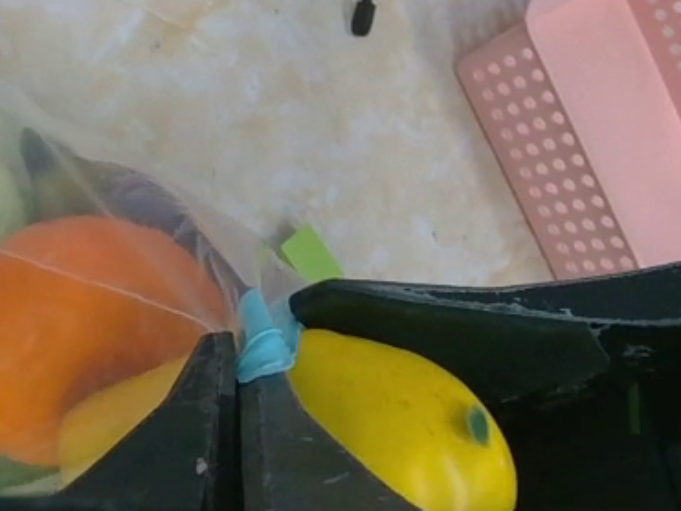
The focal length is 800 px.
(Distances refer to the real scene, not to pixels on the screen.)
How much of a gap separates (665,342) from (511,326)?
3.7 cm

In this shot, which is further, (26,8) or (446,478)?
(26,8)

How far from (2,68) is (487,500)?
0.363m

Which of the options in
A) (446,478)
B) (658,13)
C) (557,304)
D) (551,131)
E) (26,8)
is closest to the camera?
(446,478)

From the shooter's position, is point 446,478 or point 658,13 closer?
point 446,478

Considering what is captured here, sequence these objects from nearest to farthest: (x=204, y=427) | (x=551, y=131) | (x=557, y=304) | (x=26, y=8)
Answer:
(x=204, y=427) < (x=557, y=304) < (x=26, y=8) < (x=551, y=131)

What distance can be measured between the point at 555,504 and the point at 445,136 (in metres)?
0.391

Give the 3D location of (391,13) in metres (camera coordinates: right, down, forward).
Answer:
(0.033, -0.164, 0.549)

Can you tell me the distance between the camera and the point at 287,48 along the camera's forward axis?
50.4cm

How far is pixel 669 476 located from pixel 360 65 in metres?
0.390

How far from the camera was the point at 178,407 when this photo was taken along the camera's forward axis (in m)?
0.107

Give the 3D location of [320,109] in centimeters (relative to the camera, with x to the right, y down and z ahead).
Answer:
(-1.4, -9.3, 51.2)

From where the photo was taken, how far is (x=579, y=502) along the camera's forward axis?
0.641 feet

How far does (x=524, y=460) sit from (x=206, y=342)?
103 mm

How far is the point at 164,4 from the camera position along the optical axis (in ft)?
1.518

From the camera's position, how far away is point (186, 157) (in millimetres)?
461

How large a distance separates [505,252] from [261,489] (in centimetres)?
51.5

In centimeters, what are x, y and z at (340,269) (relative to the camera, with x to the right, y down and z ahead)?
(-0.2, 0.9, 50.9)

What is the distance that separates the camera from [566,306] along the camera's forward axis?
0.592ft

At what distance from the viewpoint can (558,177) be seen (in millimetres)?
544

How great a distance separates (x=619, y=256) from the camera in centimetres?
53.8

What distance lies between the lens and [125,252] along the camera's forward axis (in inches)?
7.91

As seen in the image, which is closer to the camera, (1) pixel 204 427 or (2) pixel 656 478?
(1) pixel 204 427
